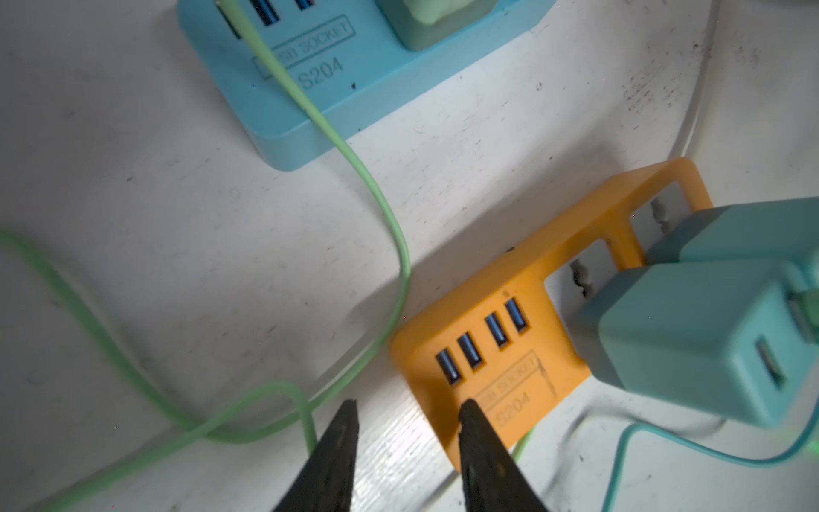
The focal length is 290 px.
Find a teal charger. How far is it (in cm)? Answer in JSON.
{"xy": [686, 333], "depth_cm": 7.4}
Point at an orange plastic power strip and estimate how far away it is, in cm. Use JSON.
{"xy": [527, 374], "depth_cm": 10.6}
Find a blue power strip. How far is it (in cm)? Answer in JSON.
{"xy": [334, 41], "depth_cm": 9.5}
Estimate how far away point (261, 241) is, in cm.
11.4
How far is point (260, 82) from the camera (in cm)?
8.9
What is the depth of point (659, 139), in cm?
16.9
